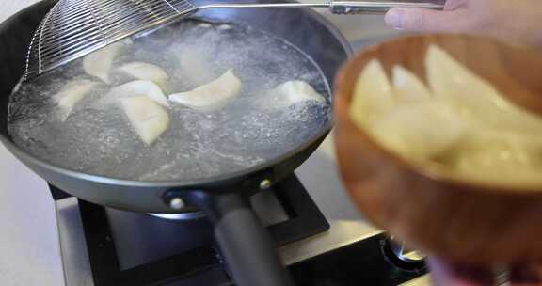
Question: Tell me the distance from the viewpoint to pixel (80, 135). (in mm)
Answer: 663

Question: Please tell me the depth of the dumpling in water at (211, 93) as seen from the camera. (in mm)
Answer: 703

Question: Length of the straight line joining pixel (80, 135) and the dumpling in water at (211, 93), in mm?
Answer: 126

